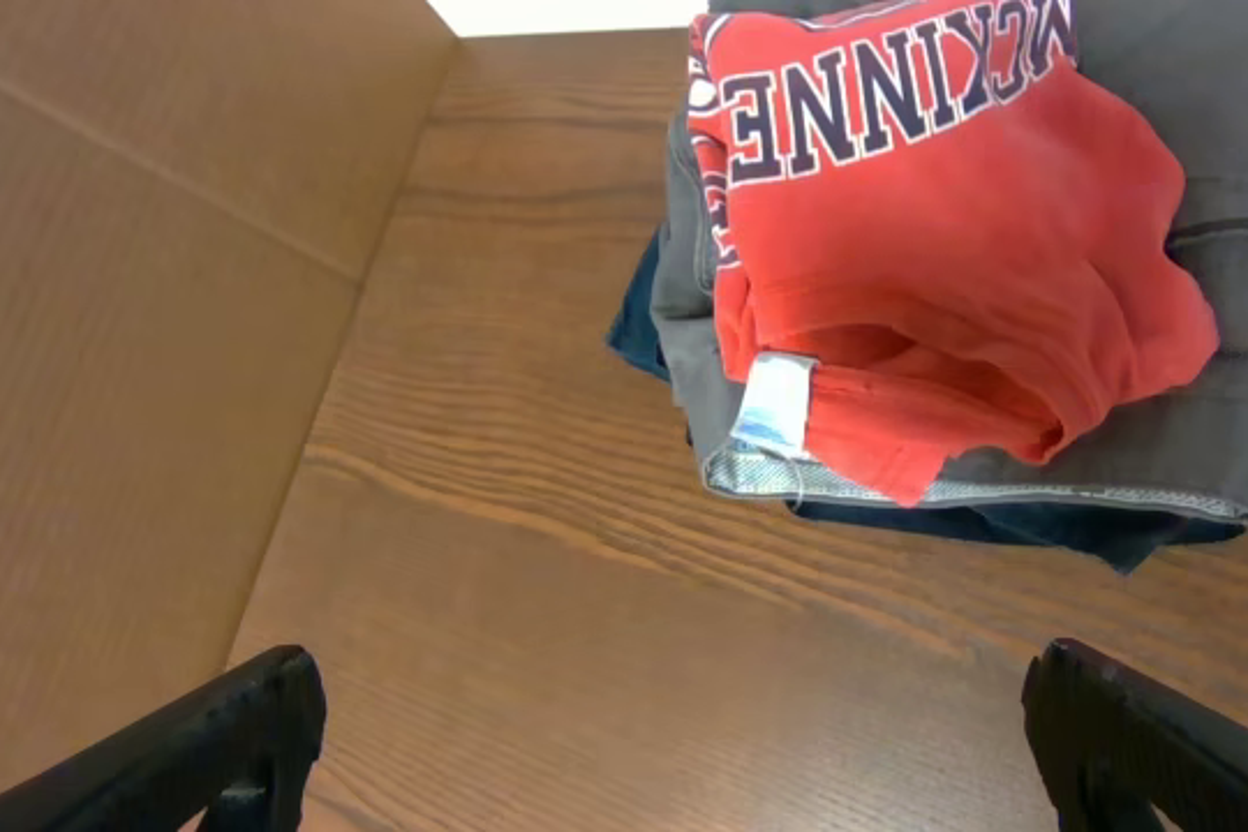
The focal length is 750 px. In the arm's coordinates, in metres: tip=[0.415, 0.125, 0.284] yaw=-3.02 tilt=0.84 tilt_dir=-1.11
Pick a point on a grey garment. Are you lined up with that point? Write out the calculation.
Grey garment: at (1242, 72)
Where the gripper would land if lowered vertically: (884, 673)
Gap right in the image: about 0.152 m
Gap up in the image: about 0.206 m
Image right, in the arm's axes = (cos(yaw), sin(yaw)) = (cos(-3.02), sin(-3.02)) = (-0.993, -0.121)
Image up, in the arm's axes = (-sin(yaw), cos(yaw)) = (0.121, -0.993)
Move = gap right * image right + gap up * image up = 0.152 * (-0.993, -0.121) + 0.206 * (0.121, -0.993) = (-0.126, -0.223) m
Goal = tip + move = (0.415, 0.125) + (-0.126, -0.223) = (0.289, -0.098) m
Distance to move = sqrt((-0.126)^2 + (-0.223)^2) = 0.256 m
Lined up (within 0.02 m)? 0.256 >= 0.02, so no
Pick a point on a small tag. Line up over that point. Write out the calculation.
Small tag: at (775, 400)
Where the gripper would land if lowered vertically: (884, 673)
Gap right in the image: about -0.020 m
Gap up in the image: about 0.096 m
Image right, in the arm's axes = (cos(yaw), sin(yaw)) = (cos(-3.02), sin(-3.02)) = (-0.993, -0.121)
Image up, in the arm's axes = (-sin(yaw), cos(yaw)) = (0.121, -0.993)
Move = gap right * image right + gap up * image up = -0.020 * (-0.993, -0.121) + 0.096 * (0.121, -0.993) = (0.031, -0.093) m
Goal = tip + move = (0.415, 0.125) + (0.031, -0.093) = (0.446, 0.032) m
Distance to move = sqrt(0.031^2 + (-0.093)^2) = 0.098 m
Lined up to begin with (within 0.02 m)? 0.098 >= 0.02, so no
